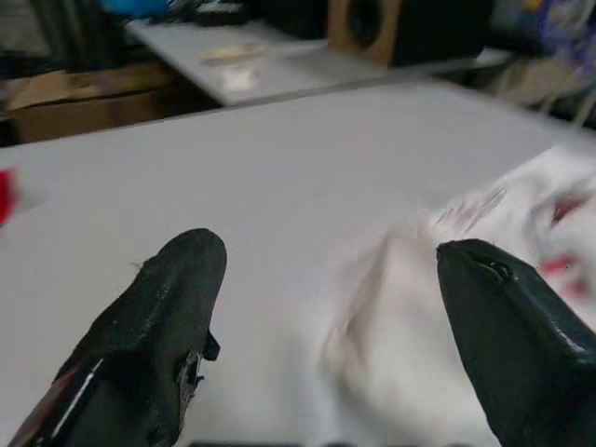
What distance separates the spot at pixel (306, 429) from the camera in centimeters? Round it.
18
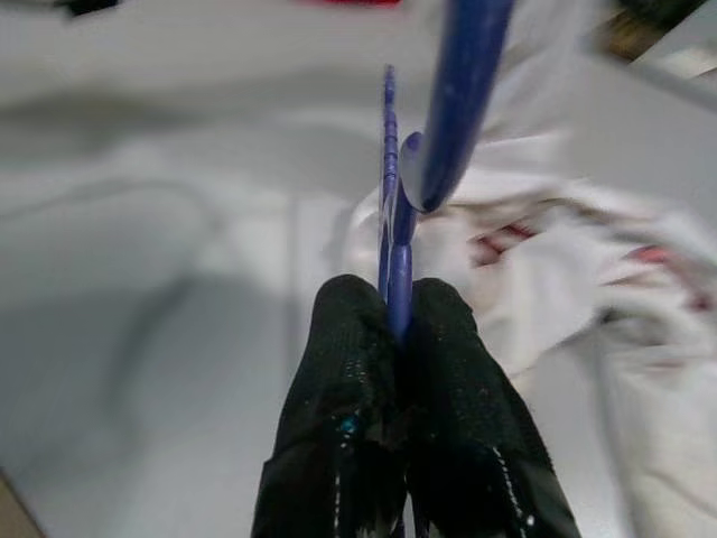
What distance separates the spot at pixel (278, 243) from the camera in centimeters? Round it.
26
